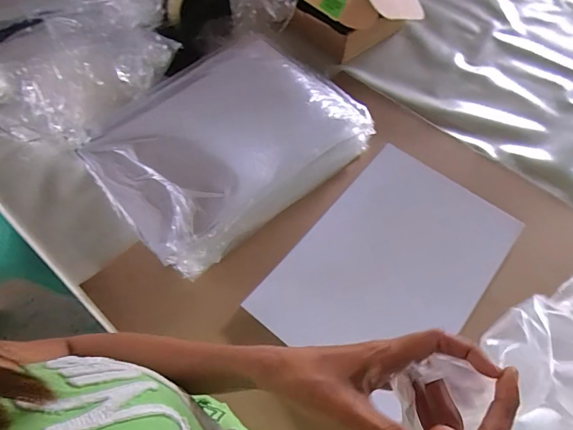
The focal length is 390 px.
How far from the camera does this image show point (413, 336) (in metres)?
0.28

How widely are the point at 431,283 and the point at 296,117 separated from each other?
1.013 ft

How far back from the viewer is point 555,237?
2.008 ft

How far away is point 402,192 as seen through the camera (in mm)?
604

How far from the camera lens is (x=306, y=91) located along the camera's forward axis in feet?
1.99

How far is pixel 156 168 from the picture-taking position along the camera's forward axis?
0.61m

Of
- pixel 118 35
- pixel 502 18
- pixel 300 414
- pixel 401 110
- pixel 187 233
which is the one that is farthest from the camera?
pixel 502 18

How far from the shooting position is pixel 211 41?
0.76 meters

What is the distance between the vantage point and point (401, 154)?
666 mm

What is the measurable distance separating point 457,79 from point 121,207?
0.70 m

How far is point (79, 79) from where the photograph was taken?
64.1cm

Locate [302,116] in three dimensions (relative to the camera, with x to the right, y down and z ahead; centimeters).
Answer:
(2.4, -14.9, 58.1)

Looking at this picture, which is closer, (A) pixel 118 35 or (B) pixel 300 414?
(B) pixel 300 414

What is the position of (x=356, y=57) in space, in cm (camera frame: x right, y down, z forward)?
(14.9, -33.7, 82.3)

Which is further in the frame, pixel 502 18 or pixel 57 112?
pixel 502 18

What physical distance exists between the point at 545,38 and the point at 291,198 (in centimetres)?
77.1

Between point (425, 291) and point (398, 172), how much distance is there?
19.9 cm

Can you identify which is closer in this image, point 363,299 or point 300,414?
point 300,414

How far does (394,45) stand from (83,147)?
65.5 cm

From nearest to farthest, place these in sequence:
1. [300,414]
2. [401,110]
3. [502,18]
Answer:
[300,414]
[401,110]
[502,18]

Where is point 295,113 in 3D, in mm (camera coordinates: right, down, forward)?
(14, -154, 584)

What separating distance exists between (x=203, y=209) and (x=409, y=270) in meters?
0.31

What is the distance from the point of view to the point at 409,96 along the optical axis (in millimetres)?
774
